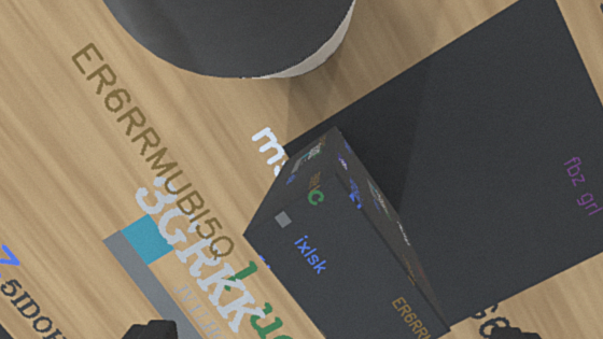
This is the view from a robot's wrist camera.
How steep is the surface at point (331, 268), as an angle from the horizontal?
0 degrees

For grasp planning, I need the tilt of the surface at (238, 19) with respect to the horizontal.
63 degrees

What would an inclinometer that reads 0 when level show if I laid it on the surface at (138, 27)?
63 degrees

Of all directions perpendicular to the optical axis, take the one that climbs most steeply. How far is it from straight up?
77 degrees

